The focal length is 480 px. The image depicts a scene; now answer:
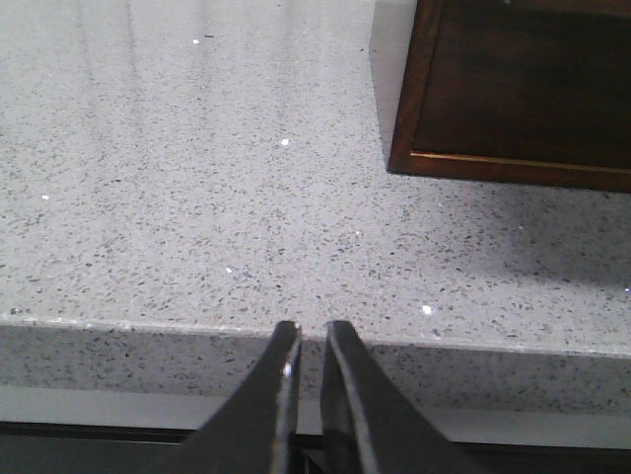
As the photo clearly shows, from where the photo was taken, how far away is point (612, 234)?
0.822ft

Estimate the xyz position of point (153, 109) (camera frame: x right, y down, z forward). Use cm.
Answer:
(-11.6, -7.7, 35.0)

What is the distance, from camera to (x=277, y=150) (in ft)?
1.010

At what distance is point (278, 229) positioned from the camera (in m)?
0.242

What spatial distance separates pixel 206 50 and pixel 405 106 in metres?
0.275

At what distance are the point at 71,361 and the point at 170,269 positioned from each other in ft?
0.173

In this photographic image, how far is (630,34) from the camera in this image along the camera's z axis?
232 mm

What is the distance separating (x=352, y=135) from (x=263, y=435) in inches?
11.02

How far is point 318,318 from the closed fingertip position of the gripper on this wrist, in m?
0.080

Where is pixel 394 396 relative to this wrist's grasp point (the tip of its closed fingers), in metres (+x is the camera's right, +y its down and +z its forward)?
(0.014, -0.003, -0.035)

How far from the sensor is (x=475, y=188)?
281 mm

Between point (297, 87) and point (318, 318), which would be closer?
point (318, 318)

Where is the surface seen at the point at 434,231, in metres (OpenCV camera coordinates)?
(0.060, 0.007, 0.246)

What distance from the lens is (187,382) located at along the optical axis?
0.677 feet

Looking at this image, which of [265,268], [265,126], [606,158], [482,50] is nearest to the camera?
[265,268]

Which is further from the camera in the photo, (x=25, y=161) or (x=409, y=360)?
(x=25, y=161)

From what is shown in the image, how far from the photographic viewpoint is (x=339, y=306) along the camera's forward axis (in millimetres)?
202

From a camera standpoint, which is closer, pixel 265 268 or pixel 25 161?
pixel 265 268

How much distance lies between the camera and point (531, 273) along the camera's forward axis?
0.735ft

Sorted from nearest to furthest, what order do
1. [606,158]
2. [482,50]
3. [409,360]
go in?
[409,360] → [482,50] → [606,158]

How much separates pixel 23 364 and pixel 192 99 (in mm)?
226

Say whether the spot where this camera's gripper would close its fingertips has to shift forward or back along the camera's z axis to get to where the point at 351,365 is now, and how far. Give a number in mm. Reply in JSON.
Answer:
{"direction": "back", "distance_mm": 26}

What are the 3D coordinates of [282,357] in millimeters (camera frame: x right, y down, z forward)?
(-6, 26, 92)

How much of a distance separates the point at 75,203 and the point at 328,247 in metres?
0.132

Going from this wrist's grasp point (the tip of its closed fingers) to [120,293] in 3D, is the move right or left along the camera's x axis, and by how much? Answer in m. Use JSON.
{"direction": "left", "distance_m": 0.080}

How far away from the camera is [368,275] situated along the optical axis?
21.8cm

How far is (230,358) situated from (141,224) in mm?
85
